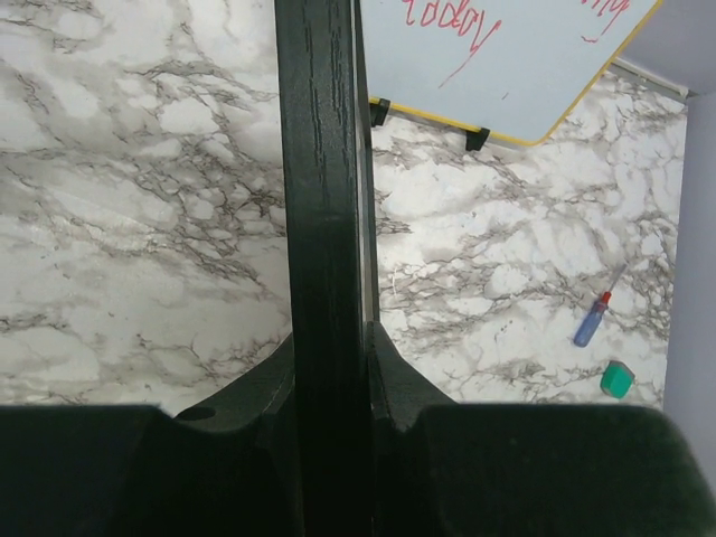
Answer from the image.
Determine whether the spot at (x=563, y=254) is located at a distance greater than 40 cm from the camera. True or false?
True.

